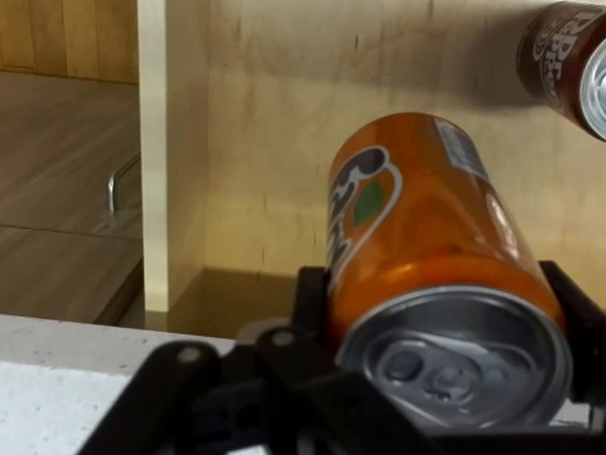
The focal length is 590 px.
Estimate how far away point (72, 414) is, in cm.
27.0
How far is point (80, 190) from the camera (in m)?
0.531
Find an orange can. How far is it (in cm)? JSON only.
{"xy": [444, 310], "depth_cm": 12.6}
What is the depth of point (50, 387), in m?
0.266
